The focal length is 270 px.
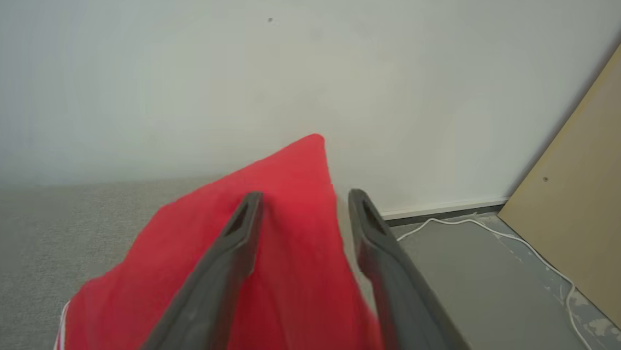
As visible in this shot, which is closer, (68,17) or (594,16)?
(68,17)

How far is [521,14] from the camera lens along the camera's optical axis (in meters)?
0.48

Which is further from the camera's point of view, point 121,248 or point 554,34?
point 554,34

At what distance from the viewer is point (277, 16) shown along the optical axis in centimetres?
39.3

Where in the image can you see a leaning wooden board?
(604,181)

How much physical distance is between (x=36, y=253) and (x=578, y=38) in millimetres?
925

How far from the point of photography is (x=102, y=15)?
0.34m

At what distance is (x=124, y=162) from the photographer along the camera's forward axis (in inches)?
17.65

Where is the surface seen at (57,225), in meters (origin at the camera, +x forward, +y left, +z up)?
(0.232, 0.225, -0.044)

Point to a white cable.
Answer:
(512, 237)

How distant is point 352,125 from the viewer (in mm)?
520

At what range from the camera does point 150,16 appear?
13.97 inches

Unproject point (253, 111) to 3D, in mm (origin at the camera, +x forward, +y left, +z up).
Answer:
(459, 95, 105)

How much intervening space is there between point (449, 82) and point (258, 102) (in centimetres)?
36.2

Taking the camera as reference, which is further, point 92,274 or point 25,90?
point 25,90

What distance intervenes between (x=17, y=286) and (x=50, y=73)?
307 mm

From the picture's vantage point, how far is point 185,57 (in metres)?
0.39

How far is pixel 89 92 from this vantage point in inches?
15.00

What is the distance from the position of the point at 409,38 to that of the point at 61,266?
52.9 cm
